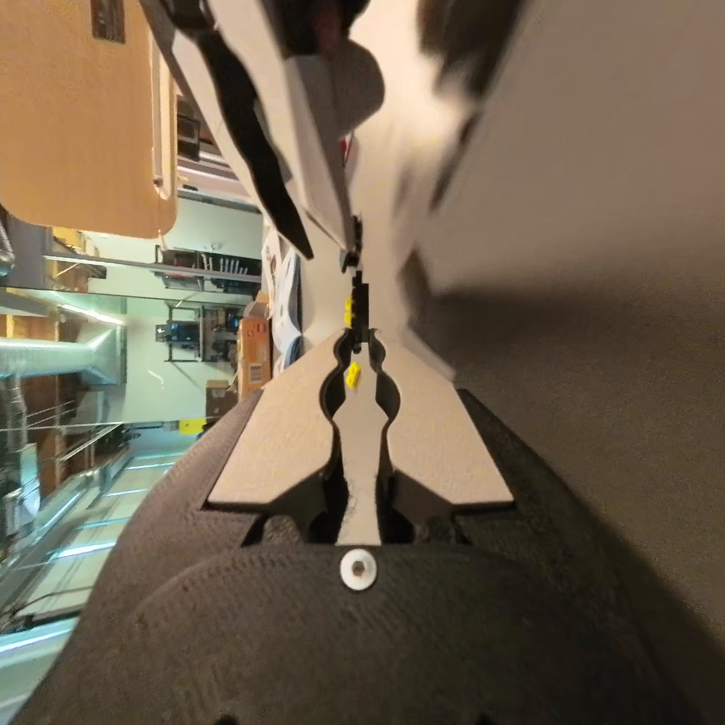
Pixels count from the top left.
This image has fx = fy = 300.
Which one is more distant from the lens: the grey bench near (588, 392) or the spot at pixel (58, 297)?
The spot at pixel (58, 297), I'd say.

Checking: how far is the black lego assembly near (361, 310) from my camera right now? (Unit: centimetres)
14.0 cm or so.

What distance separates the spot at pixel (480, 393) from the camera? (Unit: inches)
About 4.3 in.

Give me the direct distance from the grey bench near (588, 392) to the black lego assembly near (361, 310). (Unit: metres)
approx 0.091 m

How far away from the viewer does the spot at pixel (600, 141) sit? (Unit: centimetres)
Its depth is about 7.7 cm.

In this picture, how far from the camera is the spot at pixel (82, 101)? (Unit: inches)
16.5 in or so.

